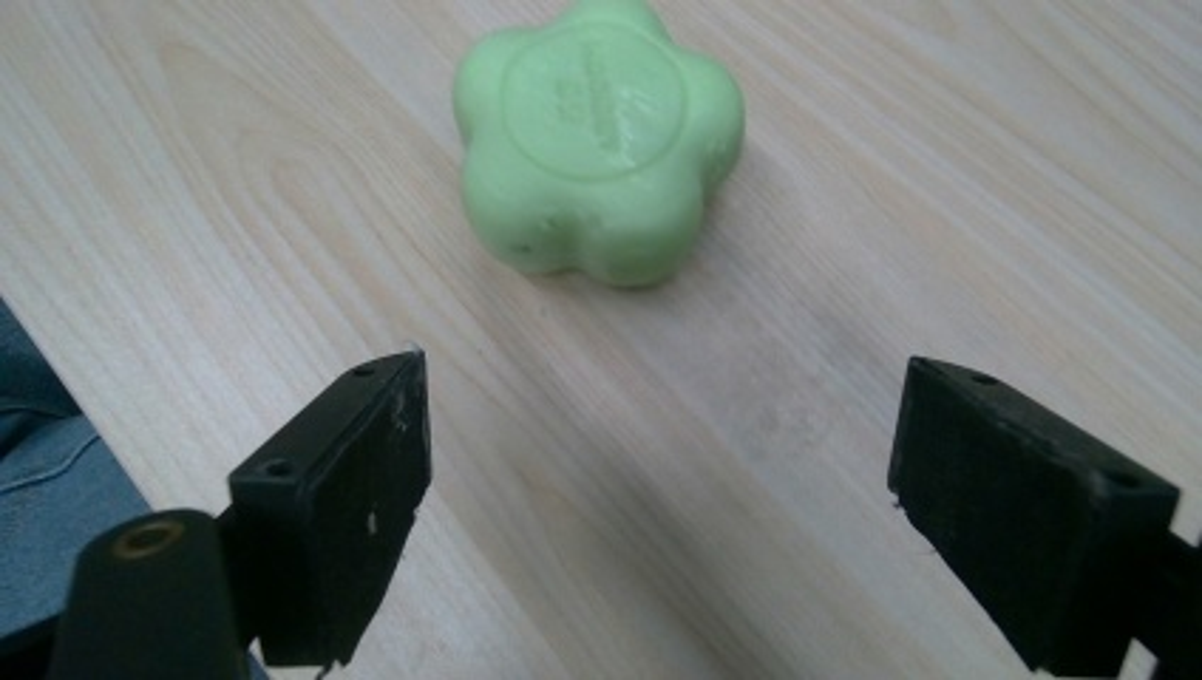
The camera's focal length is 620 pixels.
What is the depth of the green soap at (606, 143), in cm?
13.1
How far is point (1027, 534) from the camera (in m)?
0.069
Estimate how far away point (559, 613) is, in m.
0.133
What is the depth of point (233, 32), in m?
0.170
